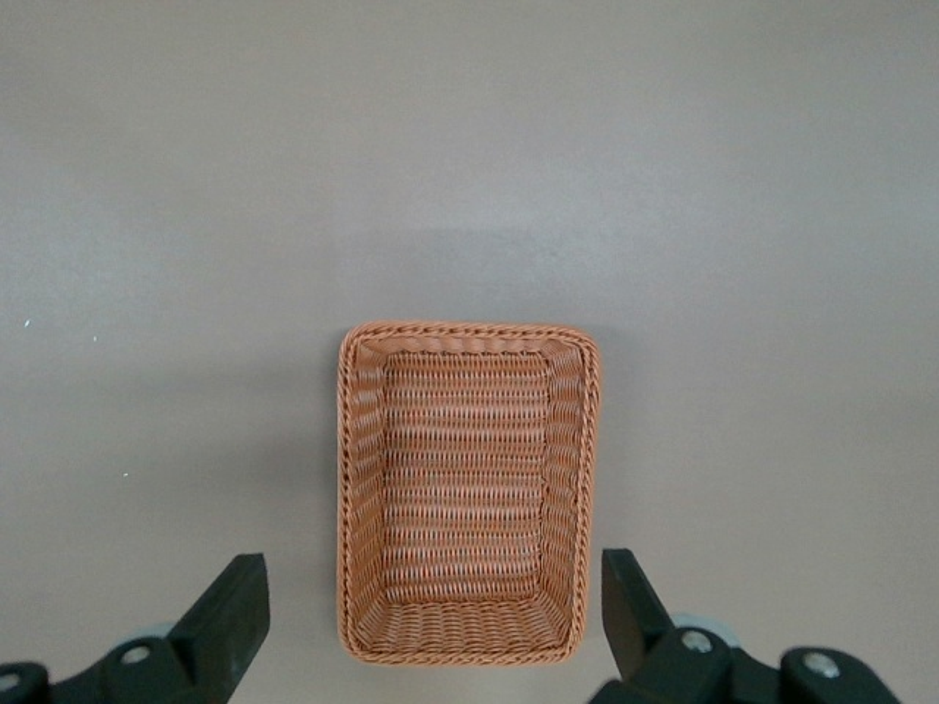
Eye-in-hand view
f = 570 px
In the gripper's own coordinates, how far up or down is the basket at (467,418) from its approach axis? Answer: down by 0.056m
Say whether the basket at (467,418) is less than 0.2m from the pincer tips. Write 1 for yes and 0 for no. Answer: 0
